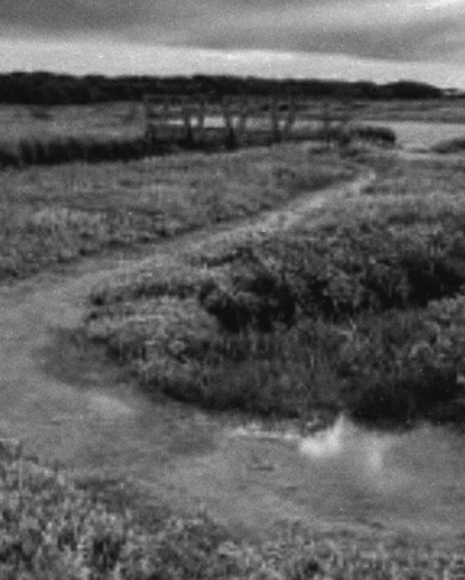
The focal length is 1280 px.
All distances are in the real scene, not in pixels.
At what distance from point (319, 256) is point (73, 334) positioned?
6.80 metres

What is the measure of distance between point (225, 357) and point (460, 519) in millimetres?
7213

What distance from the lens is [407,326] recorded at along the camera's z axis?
887 inches

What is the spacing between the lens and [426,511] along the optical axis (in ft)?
47.2

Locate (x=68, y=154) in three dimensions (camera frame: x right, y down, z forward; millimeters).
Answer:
(-8079, -6666, 62733)

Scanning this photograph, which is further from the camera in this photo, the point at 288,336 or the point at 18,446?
the point at 288,336

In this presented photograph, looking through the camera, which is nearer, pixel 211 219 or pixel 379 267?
pixel 379 267

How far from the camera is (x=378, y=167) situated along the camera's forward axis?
214 ft

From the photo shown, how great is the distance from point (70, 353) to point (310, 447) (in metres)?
6.03

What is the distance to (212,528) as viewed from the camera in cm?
1270

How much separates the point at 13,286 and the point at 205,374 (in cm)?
969

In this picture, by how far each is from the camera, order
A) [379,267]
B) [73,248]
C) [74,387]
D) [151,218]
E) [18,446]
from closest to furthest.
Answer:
[18,446], [74,387], [379,267], [73,248], [151,218]

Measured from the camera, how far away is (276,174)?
54.8m

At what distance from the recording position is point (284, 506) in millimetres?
14200

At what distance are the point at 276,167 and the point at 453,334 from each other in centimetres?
3575

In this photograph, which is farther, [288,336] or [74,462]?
[288,336]

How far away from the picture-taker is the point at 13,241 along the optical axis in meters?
32.0

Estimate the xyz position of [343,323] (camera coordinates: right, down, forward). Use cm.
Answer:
(203, 62, 2340)

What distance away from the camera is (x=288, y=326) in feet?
77.0

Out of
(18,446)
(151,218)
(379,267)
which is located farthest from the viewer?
(151,218)

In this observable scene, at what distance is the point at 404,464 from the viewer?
1600 centimetres

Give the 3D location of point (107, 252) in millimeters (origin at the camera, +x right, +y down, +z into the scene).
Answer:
(-3279, -991, 33503)

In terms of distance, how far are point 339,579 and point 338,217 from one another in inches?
1040
